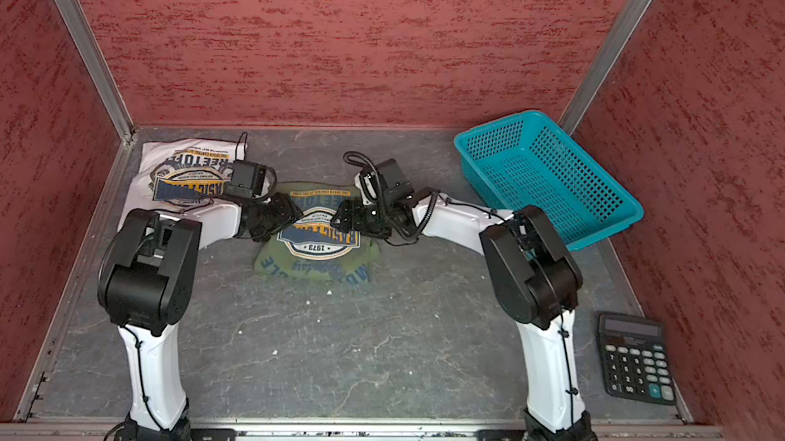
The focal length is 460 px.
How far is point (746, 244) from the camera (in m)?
0.74
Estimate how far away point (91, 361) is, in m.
0.85
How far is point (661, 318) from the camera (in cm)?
91.8
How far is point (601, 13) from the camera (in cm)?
101.9
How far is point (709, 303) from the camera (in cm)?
80.4
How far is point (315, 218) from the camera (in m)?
1.01
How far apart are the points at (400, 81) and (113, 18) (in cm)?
68.1
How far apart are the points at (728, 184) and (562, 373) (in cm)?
46.8
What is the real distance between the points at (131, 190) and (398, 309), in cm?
65.6
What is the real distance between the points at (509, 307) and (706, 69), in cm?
61.2
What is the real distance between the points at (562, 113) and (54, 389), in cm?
132.5
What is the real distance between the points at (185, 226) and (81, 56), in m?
0.72
